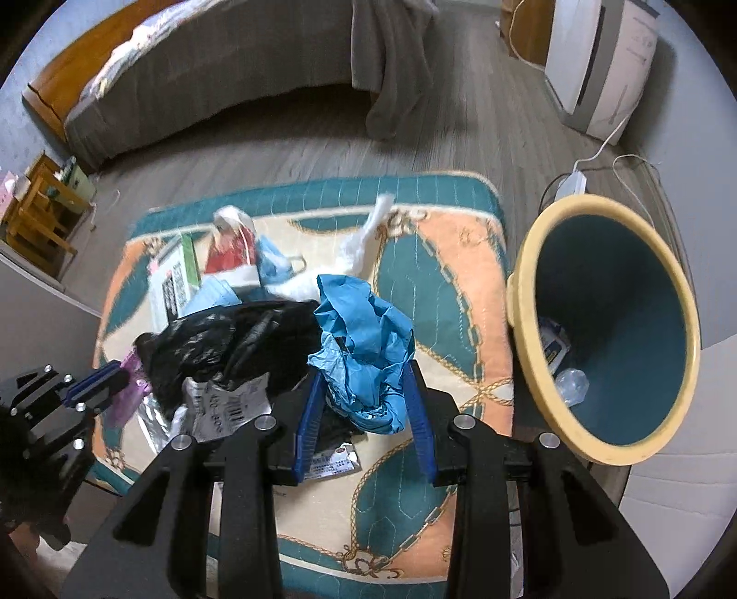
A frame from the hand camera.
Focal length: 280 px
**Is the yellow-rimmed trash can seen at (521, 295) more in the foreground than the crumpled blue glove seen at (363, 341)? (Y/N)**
N

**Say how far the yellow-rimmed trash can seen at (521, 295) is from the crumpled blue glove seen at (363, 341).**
~13.5 cm

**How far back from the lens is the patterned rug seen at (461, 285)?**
~22.3 cm

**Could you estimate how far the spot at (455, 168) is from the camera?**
~57.3 cm

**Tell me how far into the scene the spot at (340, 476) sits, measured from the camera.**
~18.4 cm

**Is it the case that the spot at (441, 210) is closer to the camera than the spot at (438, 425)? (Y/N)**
N

